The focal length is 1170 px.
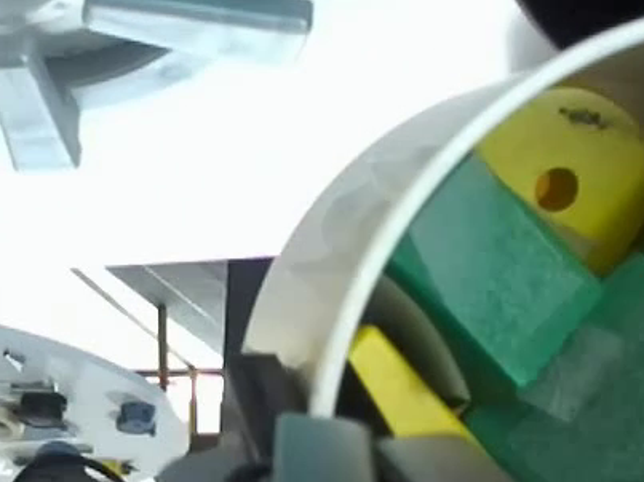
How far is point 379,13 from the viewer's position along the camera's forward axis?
11.39 inches

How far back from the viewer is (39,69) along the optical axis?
281mm

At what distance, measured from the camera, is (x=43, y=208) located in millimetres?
371

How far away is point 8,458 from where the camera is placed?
2.105 m

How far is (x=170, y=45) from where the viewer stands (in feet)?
0.852

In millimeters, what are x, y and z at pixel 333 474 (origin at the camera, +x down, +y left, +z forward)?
(24, -1, 123)

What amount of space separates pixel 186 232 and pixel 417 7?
0.417 ft

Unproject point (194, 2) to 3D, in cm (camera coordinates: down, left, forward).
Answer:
(-5.1, 2.7, 24.9)

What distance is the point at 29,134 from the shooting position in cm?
29.5

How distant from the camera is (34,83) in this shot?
0.279 meters

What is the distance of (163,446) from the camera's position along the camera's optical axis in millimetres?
2061

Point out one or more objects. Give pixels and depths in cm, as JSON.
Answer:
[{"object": "yellow ball", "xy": [577, 171], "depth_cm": 20.0}]
